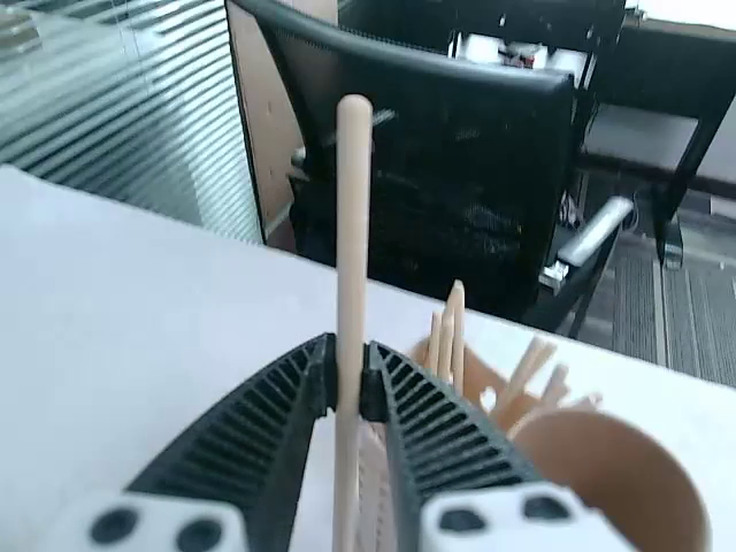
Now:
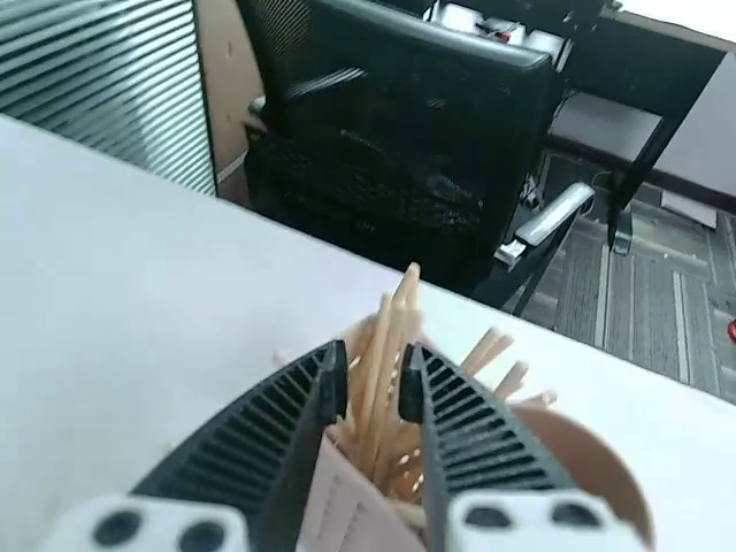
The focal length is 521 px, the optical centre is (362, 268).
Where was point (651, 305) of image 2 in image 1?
[712, 318]
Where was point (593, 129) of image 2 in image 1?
[630, 146]
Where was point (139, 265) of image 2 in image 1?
[208, 312]
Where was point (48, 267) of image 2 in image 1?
[130, 320]
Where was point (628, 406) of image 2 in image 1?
[684, 413]
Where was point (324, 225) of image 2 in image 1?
[370, 264]
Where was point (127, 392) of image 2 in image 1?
hidden
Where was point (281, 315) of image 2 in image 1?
hidden
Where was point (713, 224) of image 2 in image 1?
out of view
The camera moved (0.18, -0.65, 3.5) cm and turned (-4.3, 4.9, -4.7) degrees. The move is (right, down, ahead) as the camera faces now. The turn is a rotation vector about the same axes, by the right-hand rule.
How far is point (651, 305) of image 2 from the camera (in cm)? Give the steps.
Same point in image 1: (712, 318)
Lens distortion: small
Corrected for the turn = (712, 318) rotated by (4.3, -4.9, 4.7) degrees = (646, 302)
Disparity in x = 646 − 651 = -5 px, too small to triangulate
Depth by eye ≈ 160.8 cm
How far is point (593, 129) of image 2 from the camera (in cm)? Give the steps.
Same point in image 1: (630, 146)
Lens distortion: small
Corrected for the turn = (630, 146) rotated by (4.3, -4.9, 4.7) degrees = (591, 130)
Disparity in x = 591 − 593 = -2 px, too small to triangulate
Depth by eye ≈ 200.3 cm
